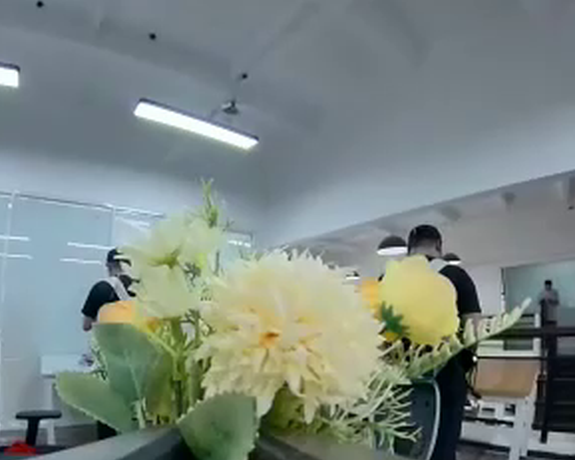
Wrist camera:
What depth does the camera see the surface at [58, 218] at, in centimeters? I'd say 282.8 centimeters.
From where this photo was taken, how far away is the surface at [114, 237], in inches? Estimated at 127.0 inches.
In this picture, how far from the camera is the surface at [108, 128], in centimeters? That's 344.4 centimeters.
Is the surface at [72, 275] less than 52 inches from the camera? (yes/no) No.
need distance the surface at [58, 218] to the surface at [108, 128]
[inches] Somewhere around 54.4 inches.
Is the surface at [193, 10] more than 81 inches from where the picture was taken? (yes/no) Yes.
